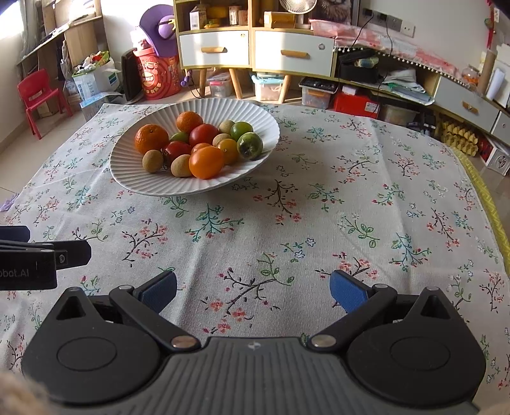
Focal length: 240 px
Horizontal position check: is the green fruit at (x=250, y=146) right or left of the white ribbed plate at (x=126, y=169) in the image? Format: JSON
=> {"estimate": "right"}
which direction does the white ribbed plate at (x=126, y=169) need to be dragged to reach the orange tomato at (x=206, y=162), right or left? Format: JSON
=> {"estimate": "right"}
if the fingers only open to 2.2 centimetres, is the orange tomato at (x=206, y=162) narrow enough for them? Format: JSON
=> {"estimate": false}
Taking the green fruit at (x=250, y=146) as the reference point, is the red bucket at (x=158, y=72) to the right or to the left in the picture? Format: JSON
=> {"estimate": "left"}
What is the depth of the red bucket at (x=158, y=72) relative to the orange tomato at (x=206, y=162), as seen from the camera: closer or farther? Format: JSON
=> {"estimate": "farther"}
Should the red bucket at (x=158, y=72) go down or up in the frame in order to reach the white ribbed plate at (x=126, y=169)? Format: JSON
=> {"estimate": "down"}
